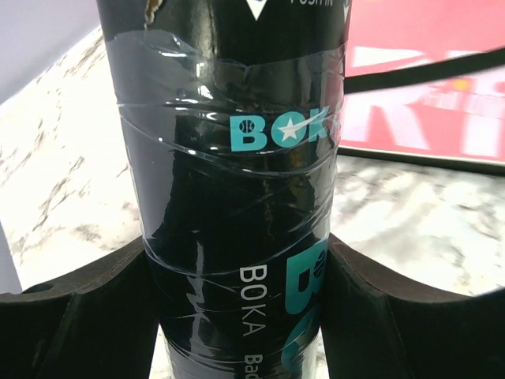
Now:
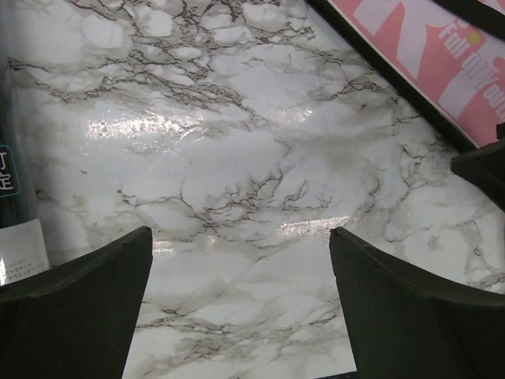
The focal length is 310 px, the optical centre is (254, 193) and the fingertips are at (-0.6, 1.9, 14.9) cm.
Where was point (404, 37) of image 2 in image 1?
[397, 128]
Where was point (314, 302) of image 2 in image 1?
out of view
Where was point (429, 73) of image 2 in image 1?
[438, 137]
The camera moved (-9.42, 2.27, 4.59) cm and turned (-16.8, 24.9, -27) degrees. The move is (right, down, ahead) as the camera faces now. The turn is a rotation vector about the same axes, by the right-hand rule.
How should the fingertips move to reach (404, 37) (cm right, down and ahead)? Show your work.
In image 1: (397, 128)
Lens distortion: small
Corrected for the turn = (397, 128) rotated by (16.8, -24.9, 27) degrees = (296, 82)
Disparity in x = 296 − 404 = -108 px
Pixels from centre = 296 − 254 = 42 px
Depth = (focal length × move right − pixels from centre × move ahead) ÷ disparity = (310 × (-9.42) − 42 × 4.59) ÷ (-108) = (-2920.2 − 192.78) ÷ (-108) = -3112.98 ÷ (-108) = 28.8 cm
Right of the camera ≈ 14.1 cm
Down from the camera ≈ -14.7 cm
From the fingertips = (right, down, depth) − fingertips = (14.1, -14.7, 28.8) − (-0.6, 1.9, 14.9) = (14.7, -16.6, 13.9) cm
Would the fingertips close on that exact spot? no
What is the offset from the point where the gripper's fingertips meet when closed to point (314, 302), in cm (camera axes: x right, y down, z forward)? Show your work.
In image 1: out of view, so can't triangulate
Depth ≈ 32.0 cm
Right of the camera = (x − centre x) × depth ÷ focal length = (314 − 254) × 32.0 ÷ 310 = 6.2 cm
Down from the camera = (y − centre y) × depth ÷ focal length = (302 − 193) × 32.0 ÷ 310 = 11.3 cm
From the fingertips = (right, down, depth) − fingertips = (6.2, 11.3, 32.0) − (-0.6, 1.9, 14.9) = (6.8, 9.4, 17.1) cm
Would the fingertips close on that exact spot? no
